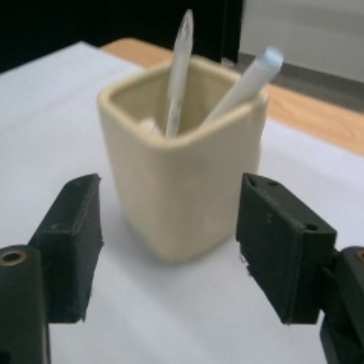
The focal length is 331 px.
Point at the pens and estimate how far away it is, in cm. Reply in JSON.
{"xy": [179, 72], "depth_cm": 21.3}
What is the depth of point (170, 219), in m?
0.195
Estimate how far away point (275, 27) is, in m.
1.560
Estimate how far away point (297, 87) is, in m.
1.580
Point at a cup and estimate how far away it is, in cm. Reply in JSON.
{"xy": [181, 170], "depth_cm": 16.8}
